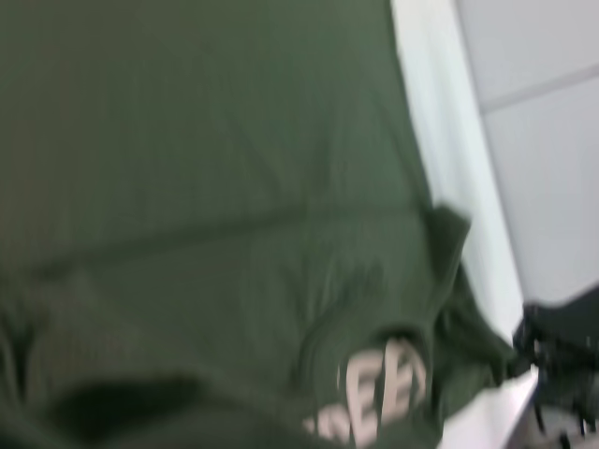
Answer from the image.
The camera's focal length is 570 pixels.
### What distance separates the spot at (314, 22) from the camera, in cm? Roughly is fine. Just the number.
44

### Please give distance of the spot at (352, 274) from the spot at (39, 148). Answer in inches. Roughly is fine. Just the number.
10

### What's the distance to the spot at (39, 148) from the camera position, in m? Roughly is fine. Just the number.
0.22

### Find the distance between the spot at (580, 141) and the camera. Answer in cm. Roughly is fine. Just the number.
80

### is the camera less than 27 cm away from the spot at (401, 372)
no

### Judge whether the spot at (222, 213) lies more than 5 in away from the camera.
yes

